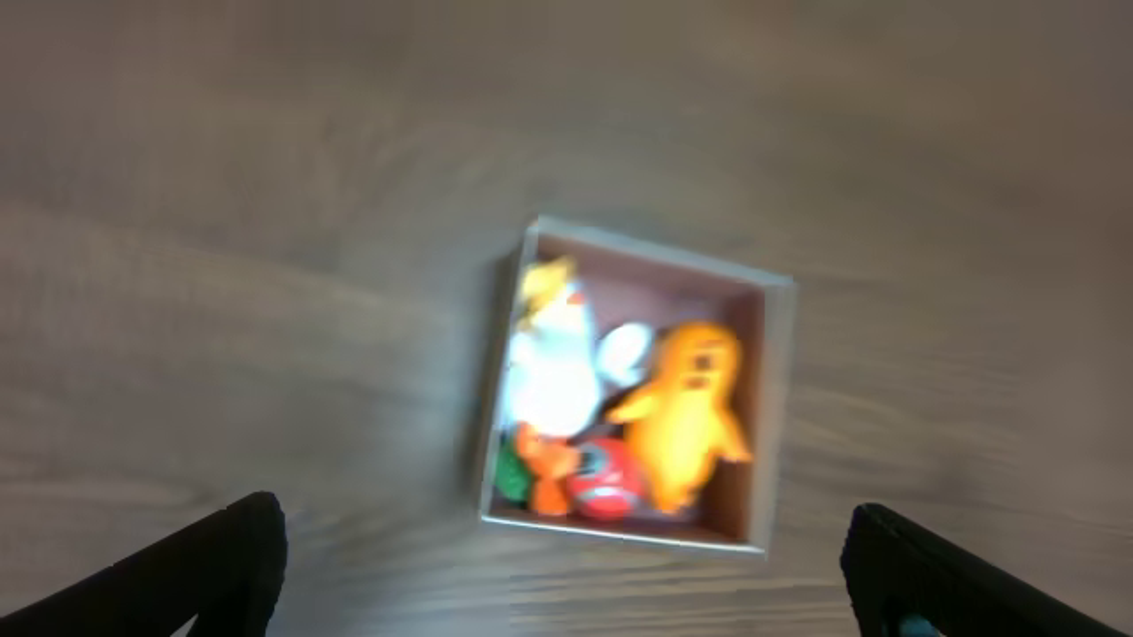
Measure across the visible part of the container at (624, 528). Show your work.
Actual size ≈ 19.9 cm
Opposite edges: (616, 537), (654, 244)
Size in pixels = √((654 − 616)² + (537 − 244)²) = 295 px
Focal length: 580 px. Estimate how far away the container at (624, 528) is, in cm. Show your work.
Distance = focal length × actual size ÷ size in pixels = 580 × 19.9 ÷ 295 = 39.1 cm
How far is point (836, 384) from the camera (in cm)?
52.6
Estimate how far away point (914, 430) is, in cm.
54.3
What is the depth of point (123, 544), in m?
0.365
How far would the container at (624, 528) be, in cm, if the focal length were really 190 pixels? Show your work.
Distance = focal length × actual size ÷ size in pixels = 190 × 19.9 ÷ 295 = 12.8 cm
